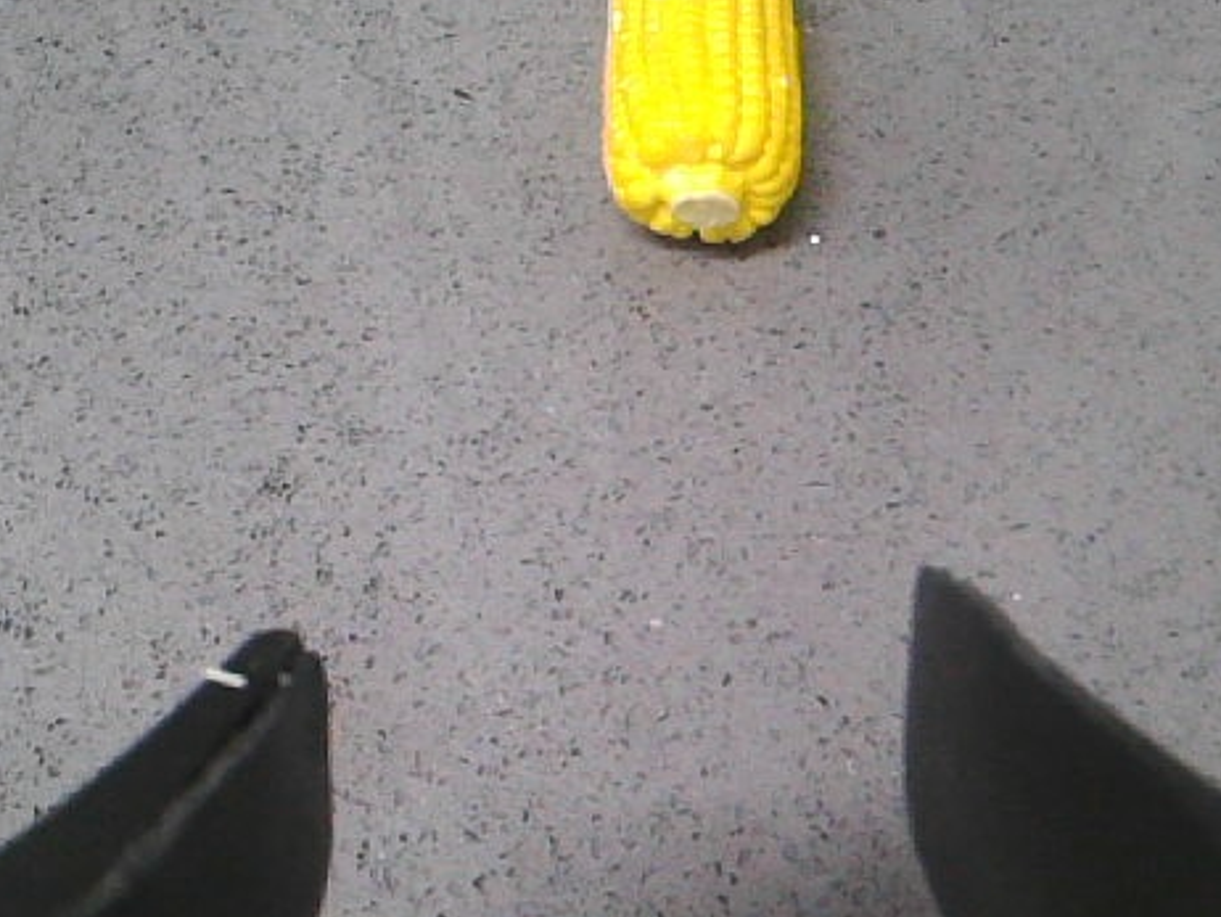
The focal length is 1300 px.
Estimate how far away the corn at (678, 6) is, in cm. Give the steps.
True span ≈ 4.8 cm
Endpoints: (611, 6), (791, 6)
Apparent span = 791 − 611 = 180 px
Distance from the camera = focal length × true span / apparent span = 1300 × 4.8 / 180 = 34.7 cm
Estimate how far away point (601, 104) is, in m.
0.376
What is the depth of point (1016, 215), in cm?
35.2
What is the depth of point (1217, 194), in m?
0.356
